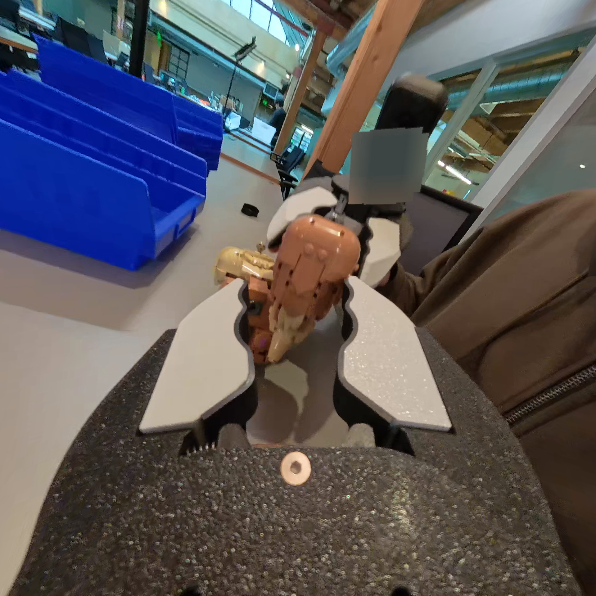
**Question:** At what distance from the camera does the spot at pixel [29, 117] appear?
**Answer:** I'd estimate 0.342 m.

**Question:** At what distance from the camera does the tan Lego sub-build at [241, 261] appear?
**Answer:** I'd estimate 0.242 m.

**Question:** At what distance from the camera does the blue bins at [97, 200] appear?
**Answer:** I'd estimate 0.221 m.

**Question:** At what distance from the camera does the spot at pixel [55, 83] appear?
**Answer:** I'd estimate 0.491 m.

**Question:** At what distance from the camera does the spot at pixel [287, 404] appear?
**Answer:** I'd estimate 0.221 m.

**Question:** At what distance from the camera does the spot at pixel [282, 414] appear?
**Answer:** I'd estimate 0.212 m.

